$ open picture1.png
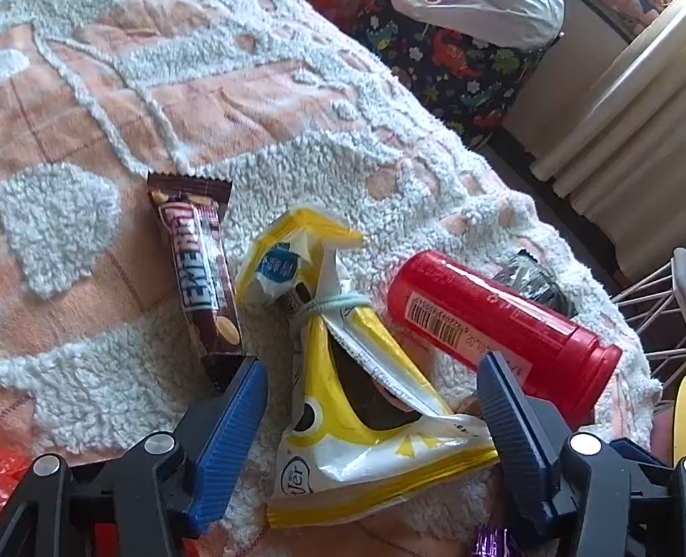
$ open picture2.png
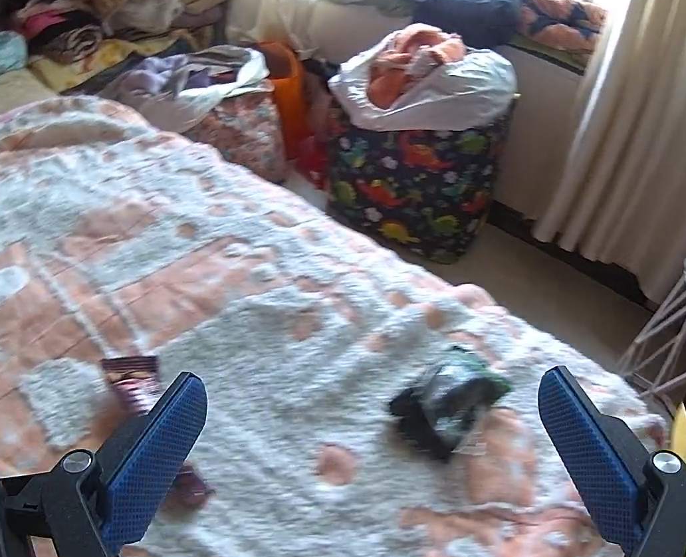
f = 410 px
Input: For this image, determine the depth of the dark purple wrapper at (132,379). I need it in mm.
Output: ~180 mm
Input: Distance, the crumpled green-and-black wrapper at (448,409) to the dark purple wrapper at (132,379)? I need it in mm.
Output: ~166 mm
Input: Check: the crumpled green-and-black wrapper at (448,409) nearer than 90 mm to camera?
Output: no
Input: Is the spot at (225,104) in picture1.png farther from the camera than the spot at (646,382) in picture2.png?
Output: no
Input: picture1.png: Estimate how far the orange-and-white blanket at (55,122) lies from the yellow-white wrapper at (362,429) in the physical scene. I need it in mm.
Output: ~171 mm
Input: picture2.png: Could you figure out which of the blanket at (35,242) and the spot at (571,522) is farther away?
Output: the blanket at (35,242)
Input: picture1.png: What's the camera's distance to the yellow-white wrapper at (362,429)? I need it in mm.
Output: ~111 mm
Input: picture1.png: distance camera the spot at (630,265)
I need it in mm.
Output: ~1137 mm
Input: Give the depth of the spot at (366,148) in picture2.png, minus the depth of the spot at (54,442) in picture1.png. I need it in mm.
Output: 980 mm
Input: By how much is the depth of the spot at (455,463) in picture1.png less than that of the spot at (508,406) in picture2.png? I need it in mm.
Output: 130 mm
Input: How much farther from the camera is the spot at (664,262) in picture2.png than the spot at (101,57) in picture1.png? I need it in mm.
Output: 859 mm
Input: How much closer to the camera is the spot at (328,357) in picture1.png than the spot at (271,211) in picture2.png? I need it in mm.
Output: 217 mm
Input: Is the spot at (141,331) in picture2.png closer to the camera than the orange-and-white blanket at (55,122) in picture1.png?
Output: no
